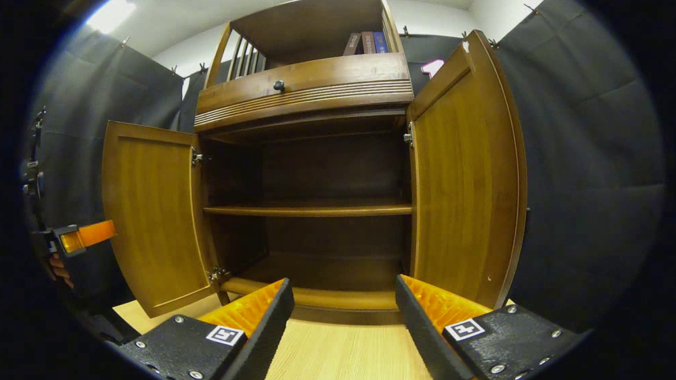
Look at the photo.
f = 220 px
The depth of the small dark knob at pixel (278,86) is 35.8 cm.
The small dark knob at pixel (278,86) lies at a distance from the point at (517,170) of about 40.3 cm.
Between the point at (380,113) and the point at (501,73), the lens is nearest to the point at (501,73).
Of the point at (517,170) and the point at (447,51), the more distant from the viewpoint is the point at (447,51).
